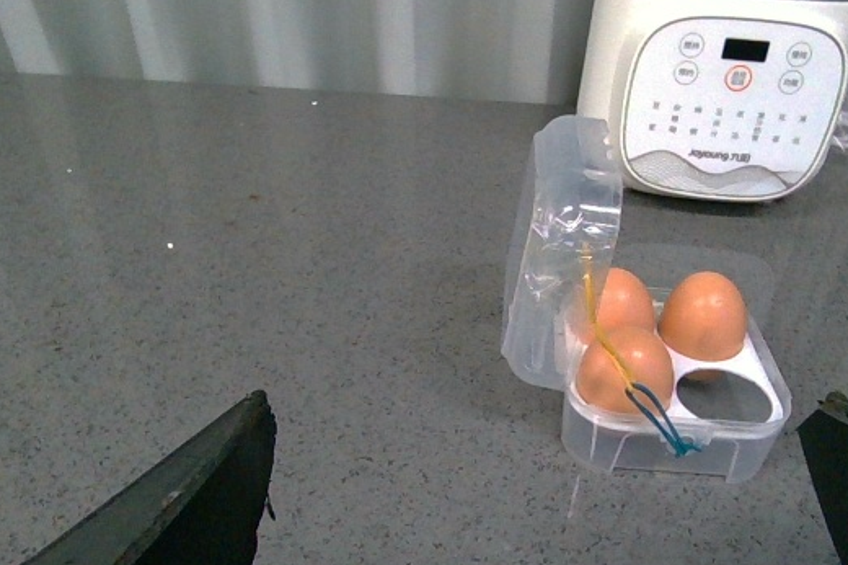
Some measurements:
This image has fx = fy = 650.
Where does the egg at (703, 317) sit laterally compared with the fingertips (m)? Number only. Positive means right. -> 0.098
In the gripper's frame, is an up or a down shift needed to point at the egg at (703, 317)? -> down
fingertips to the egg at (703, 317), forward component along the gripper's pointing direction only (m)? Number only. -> 0.183
